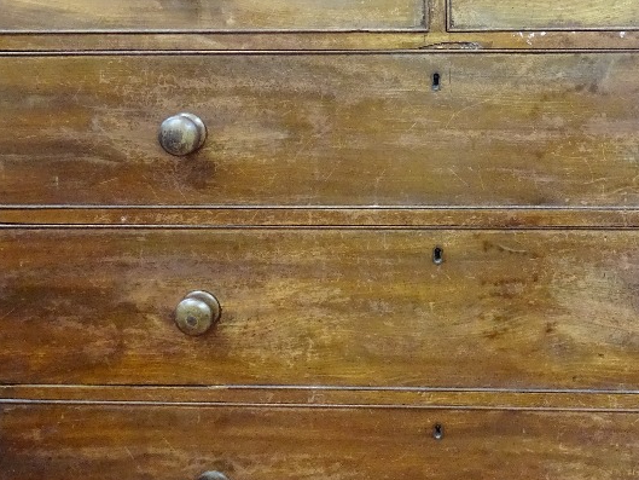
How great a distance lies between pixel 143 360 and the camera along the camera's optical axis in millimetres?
1168

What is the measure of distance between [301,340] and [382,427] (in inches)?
7.0

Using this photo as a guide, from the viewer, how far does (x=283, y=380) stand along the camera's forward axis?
114 centimetres

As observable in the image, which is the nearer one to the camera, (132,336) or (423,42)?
(423,42)

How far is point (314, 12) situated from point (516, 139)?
31 centimetres

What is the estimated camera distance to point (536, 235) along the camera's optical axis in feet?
3.34

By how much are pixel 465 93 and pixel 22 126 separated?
609 mm

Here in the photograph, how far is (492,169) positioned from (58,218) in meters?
0.61

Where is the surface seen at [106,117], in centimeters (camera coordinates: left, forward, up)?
(29, 108, 17)

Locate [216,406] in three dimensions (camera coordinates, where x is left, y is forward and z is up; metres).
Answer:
(0.15, 1.17, -0.24)

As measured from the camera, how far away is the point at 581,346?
1051mm

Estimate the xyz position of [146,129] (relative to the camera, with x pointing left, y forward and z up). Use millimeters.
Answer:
(233, 1075, 152)

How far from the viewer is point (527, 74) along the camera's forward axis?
962mm

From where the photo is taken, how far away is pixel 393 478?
1.15 meters

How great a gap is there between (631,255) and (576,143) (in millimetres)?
175

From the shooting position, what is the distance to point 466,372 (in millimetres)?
1091

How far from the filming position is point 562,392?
107cm

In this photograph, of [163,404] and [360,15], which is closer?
[360,15]

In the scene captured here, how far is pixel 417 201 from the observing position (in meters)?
1.03

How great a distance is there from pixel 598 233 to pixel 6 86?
83 cm
